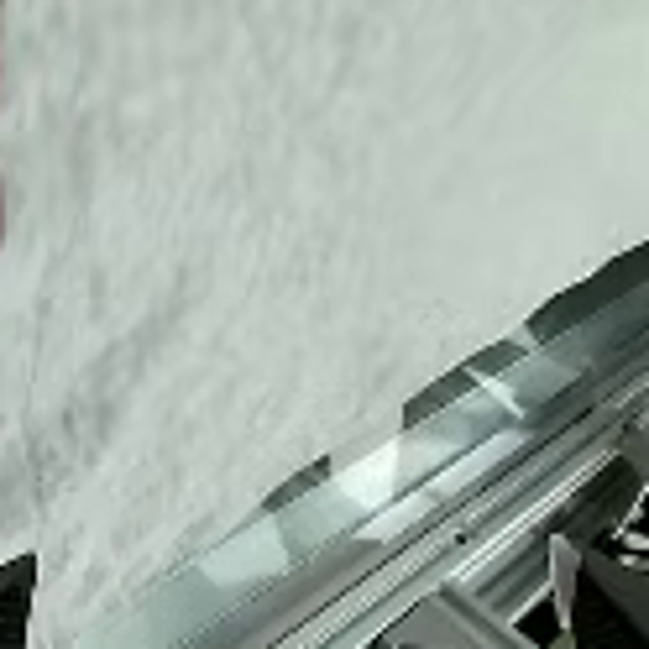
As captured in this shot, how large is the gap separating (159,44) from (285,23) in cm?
3.2

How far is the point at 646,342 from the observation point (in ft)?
2.06

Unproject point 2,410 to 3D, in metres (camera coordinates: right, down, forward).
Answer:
(-0.069, 0.018, 0.266)

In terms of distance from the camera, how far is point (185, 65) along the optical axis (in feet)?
0.81

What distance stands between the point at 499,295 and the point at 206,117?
18.5cm

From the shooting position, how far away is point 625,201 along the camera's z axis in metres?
0.46

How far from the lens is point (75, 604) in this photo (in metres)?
0.32

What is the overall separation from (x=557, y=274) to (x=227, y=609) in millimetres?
165

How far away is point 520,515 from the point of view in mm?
540

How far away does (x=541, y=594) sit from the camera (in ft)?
2.52

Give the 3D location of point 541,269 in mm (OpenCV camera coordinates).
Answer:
(74, -19, 434)

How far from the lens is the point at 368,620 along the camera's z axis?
455 mm

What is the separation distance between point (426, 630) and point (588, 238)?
0.15m

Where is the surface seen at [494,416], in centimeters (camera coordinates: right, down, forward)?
(6.6, 3.6, 49.0)

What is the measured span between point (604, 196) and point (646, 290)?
0.15 metres

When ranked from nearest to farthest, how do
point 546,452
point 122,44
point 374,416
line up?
point 122,44
point 374,416
point 546,452

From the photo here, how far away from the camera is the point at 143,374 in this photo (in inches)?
11.56

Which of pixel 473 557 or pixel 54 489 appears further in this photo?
pixel 473 557

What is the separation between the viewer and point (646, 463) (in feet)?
1.95

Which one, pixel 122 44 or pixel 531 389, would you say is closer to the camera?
pixel 122 44

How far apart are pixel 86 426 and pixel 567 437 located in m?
0.35

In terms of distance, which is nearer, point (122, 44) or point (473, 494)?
point (122, 44)

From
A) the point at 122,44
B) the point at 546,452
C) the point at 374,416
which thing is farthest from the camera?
the point at 546,452
